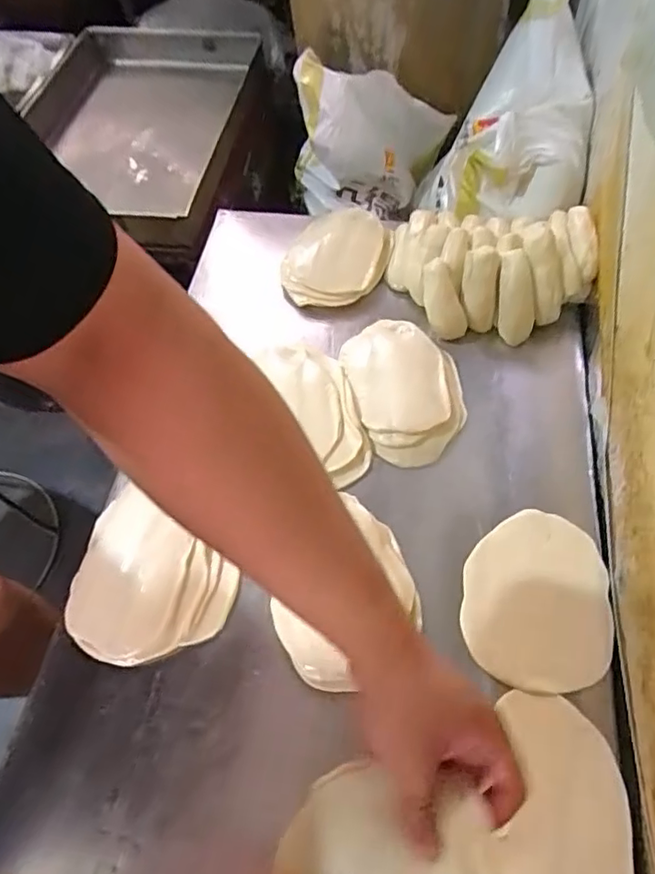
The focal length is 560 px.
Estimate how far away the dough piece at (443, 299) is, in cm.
82.2
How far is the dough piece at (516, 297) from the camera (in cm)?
79.9
